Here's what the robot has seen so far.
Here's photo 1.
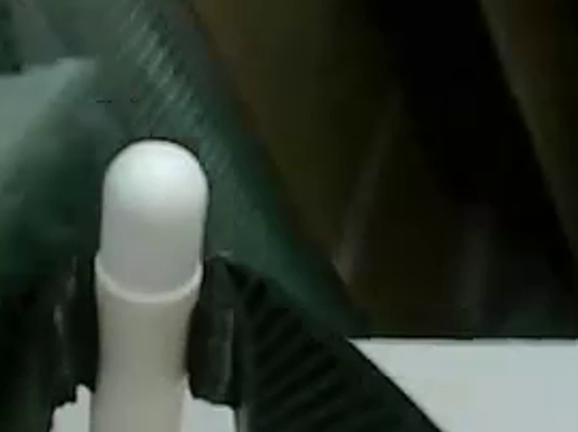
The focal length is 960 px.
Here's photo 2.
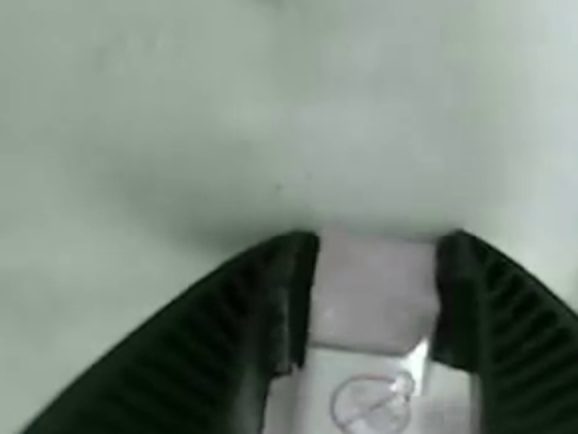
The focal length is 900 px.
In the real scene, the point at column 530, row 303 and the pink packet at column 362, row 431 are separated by 3.6 centimeters, point to point.
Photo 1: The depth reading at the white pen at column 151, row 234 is 12.4 centimeters.
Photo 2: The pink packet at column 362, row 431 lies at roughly 13.6 centimeters from the camera.
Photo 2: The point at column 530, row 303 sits 11.5 centimeters from the camera.
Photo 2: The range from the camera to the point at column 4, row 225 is 15.1 centimeters.
